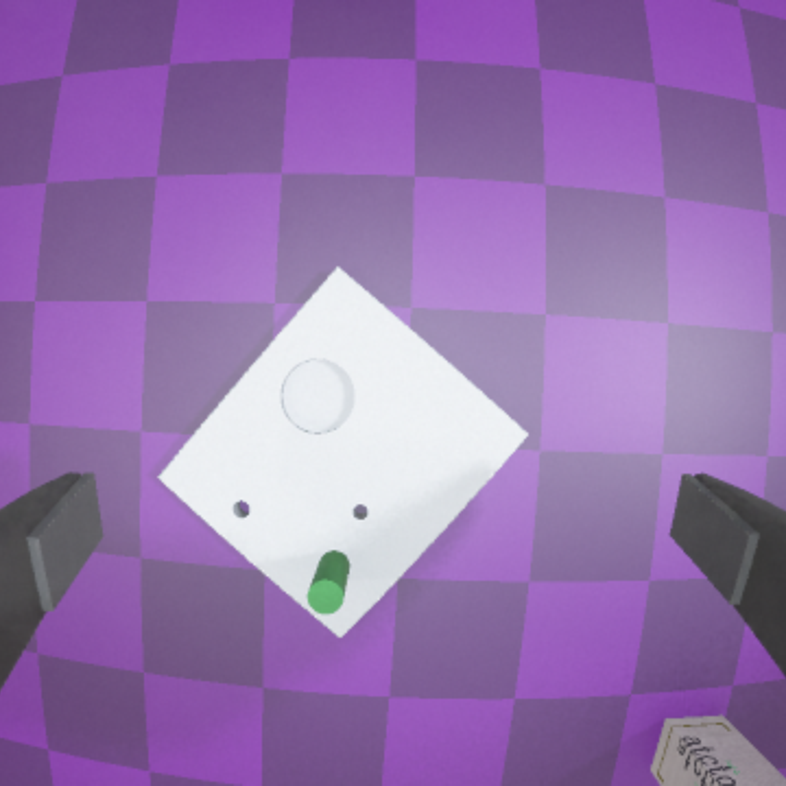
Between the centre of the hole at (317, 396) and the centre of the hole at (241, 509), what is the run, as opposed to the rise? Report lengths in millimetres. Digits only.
37
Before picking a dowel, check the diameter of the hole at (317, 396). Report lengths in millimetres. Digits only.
20
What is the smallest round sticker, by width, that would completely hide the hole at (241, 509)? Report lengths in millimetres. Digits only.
5
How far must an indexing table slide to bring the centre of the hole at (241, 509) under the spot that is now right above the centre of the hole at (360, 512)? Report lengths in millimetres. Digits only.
32
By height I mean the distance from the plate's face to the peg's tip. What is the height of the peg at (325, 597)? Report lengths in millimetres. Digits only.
28
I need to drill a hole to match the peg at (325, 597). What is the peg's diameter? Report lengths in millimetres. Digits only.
9
